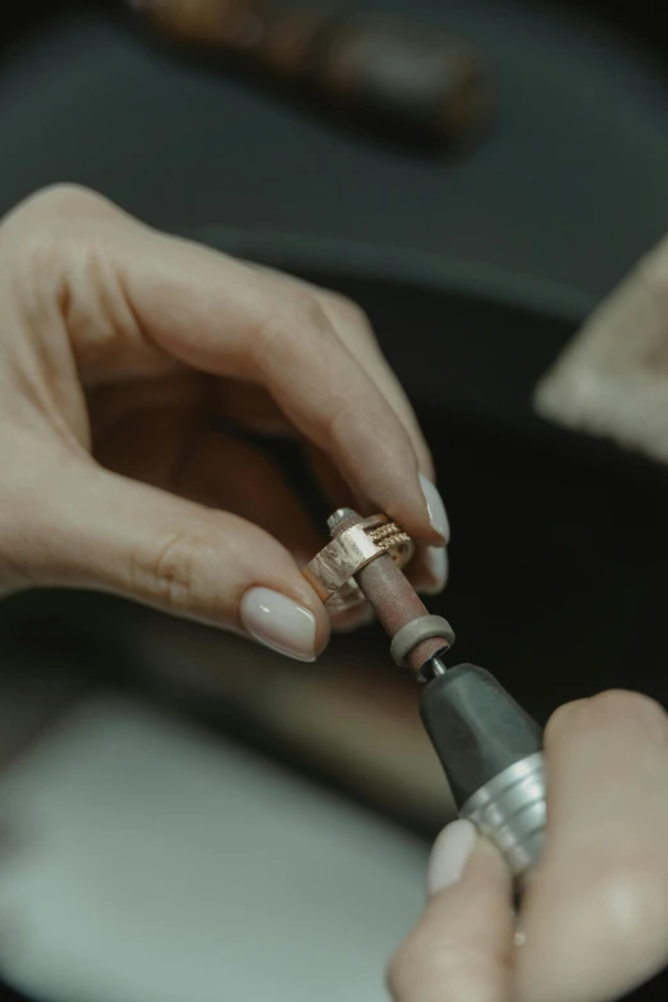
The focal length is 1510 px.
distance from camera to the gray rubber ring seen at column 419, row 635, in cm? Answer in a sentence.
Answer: The range from the camera to the gray rubber ring seen at column 419, row 635 is 23.3 cm.
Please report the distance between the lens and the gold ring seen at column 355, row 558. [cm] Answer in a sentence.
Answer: From the lens, the gold ring seen at column 355, row 558 is about 24.5 cm away.
